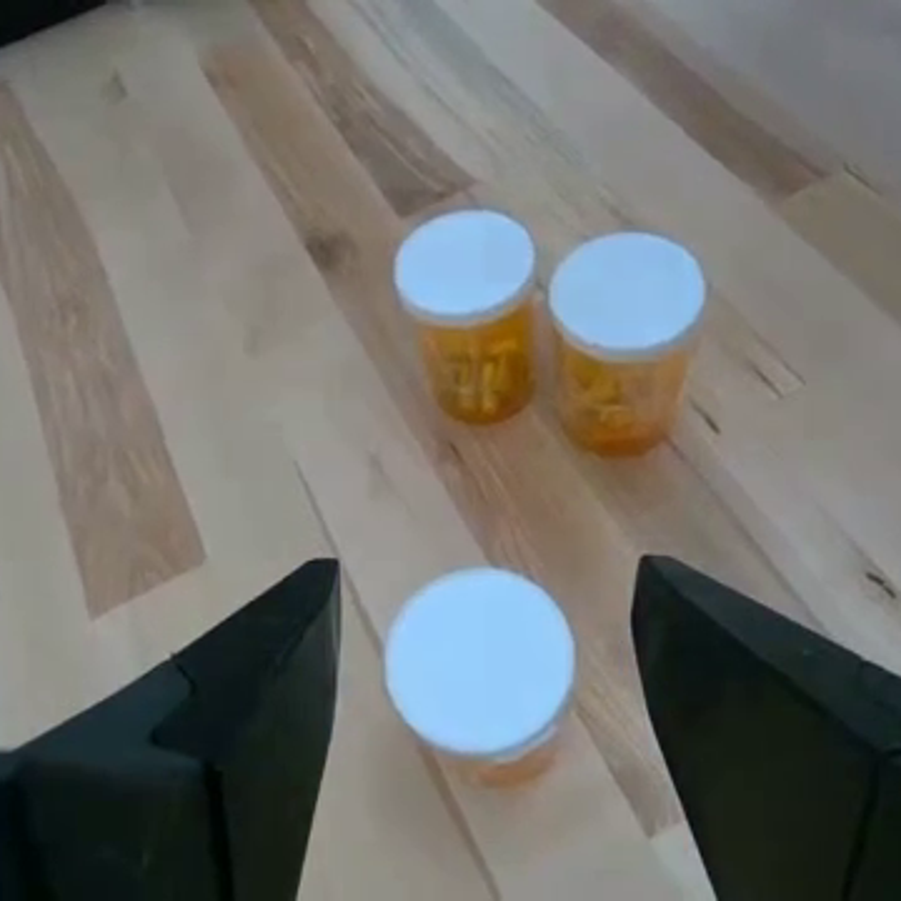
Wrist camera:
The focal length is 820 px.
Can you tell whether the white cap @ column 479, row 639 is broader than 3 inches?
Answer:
No.
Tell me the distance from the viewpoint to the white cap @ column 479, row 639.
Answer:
19.5 centimeters.
